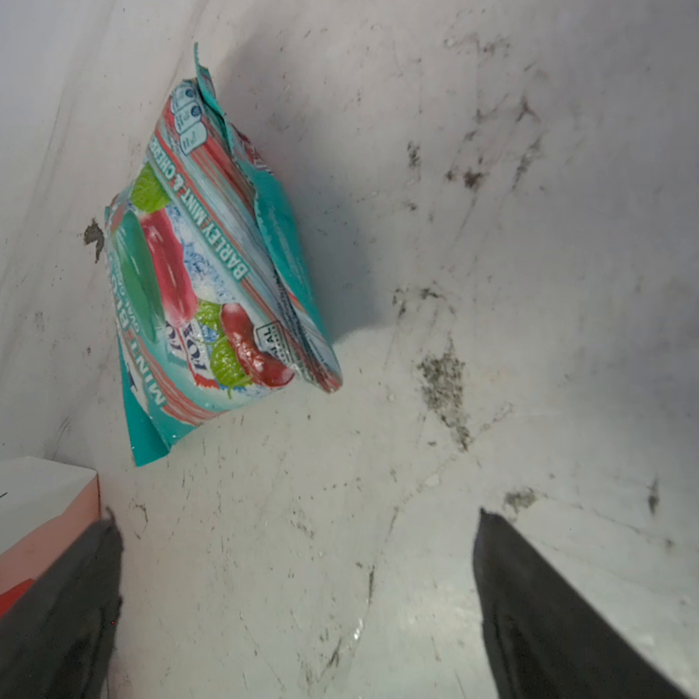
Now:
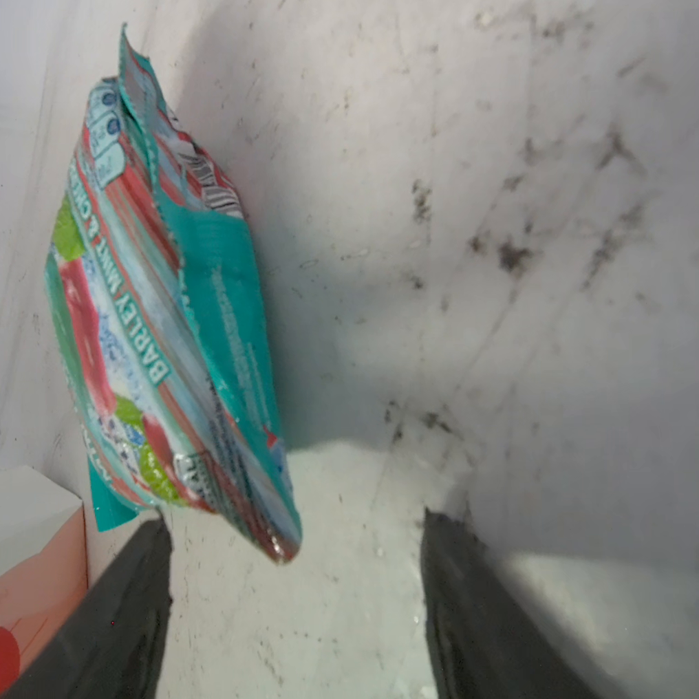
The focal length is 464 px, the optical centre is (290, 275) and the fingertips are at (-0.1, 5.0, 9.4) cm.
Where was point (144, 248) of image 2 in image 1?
[225, 191]
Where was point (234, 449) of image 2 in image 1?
[295, 320]
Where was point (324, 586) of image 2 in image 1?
[348, 440]
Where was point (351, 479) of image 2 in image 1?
[368, 354]
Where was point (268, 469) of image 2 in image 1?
[320, 328]
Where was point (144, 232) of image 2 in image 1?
[224, 180]
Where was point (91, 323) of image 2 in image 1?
[175, 253]
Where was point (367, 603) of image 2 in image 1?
[384, 436]
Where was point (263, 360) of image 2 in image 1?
[305, 273]
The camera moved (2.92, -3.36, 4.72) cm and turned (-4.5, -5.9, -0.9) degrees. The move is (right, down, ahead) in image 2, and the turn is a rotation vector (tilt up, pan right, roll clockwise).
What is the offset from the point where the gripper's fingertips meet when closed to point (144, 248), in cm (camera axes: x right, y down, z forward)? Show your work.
In image 1: (225, 191)
Lens distortion: small
With the camera's turn undone = (225, 191) rotated by (4.5, 5.9, 0.9) degrees = (274, 153)
Disparity in x = 274 − 144 = 130 px
Pixels from centre = 274 − 290 = -16 px
Depth = (focal length × move right − pixels from centre × move ahead) / disparity = (464 × 2.92 − (-16) × 4.72) / 130 = (1354.88 − (-75.52)) / 130 = 1430.4 / 130 = 11.0 cm
Right of the camera = (x − centre x) × depth / focal length = (144 − 290) × 11.0 / 464 = -3.5 cm
Down from the camera = (y − centre y) × depth / focal length = (248 − 275) × 11.0 / 464 = -0.6 cm
From the fingertips = (right, down, depth) − fingertips = (-3.5, -0.6, 11.0) − (-0.1, 5.0, 9.4) = (-3.4, -5.6, 1.6) cm
Between the fingers? no
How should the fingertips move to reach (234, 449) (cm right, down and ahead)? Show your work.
In image 1: (295, 320)
Lens distortion: small
With the camera's turn undone = (295, 320) rotated by (4.5, 5.9, 0.9) degrees = (342, 284)
Disparity in y = 284 − 449 = -165 px
Pixels from centre = 284 − 275 = 9 px
Depth = (focal length × move down − pixels from centre × move ahead) / disparity = (464 × (-3.36) − 9 × 4.72) / (-165) = (-1559.04 − 42.48) / (-165) = -1601.52 / (-165) = 9.7 cm
Right of the camera ≈ -1.2 cm
Down from the camera ≈ 3.4 cm
From the fingertips = (right, down, depth) − fingertips = (-1.2, 3.4, 9.7) − (-0.1, 5.0, 9.4) = (-1.1, -1.6, 0.3) cm
Between the fingers? maybe
